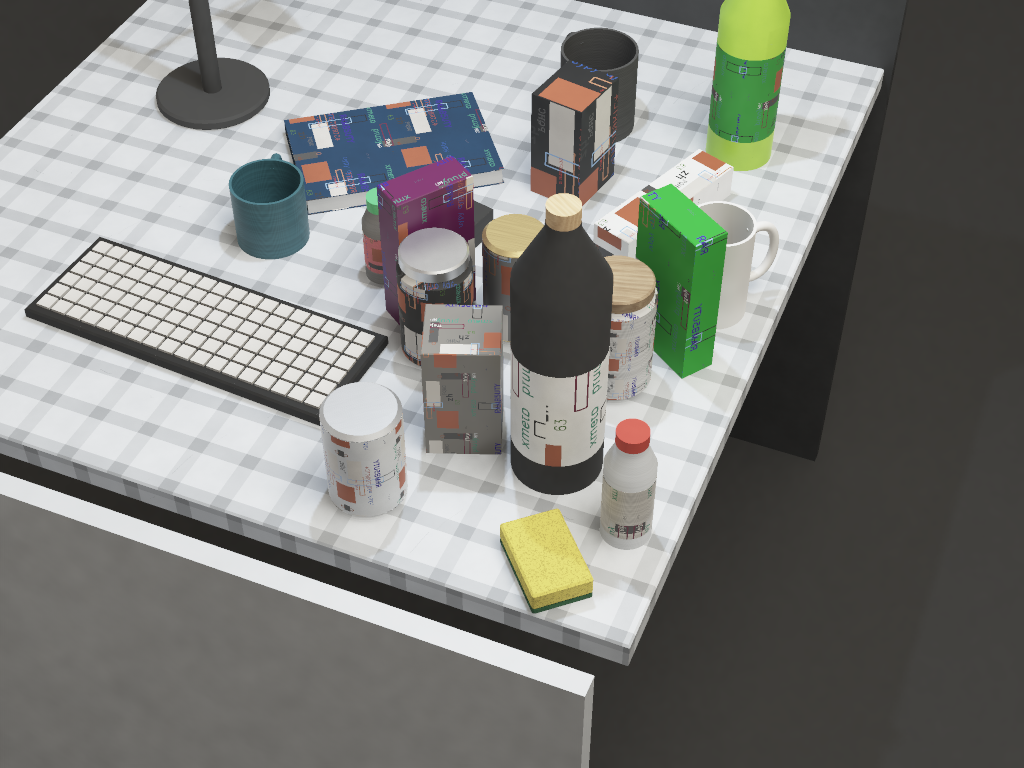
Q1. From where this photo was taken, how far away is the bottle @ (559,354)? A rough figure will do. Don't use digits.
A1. One hundred thirty-seven centimetres.

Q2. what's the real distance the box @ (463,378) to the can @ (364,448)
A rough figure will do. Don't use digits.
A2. Twelve centimetres.

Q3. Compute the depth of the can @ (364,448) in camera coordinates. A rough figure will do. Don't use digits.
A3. One hundred forty-one centimetres.

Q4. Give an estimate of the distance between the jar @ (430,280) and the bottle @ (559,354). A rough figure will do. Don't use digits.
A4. Twenty-one centimetres.

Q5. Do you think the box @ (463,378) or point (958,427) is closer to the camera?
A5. The box @ (463,378).

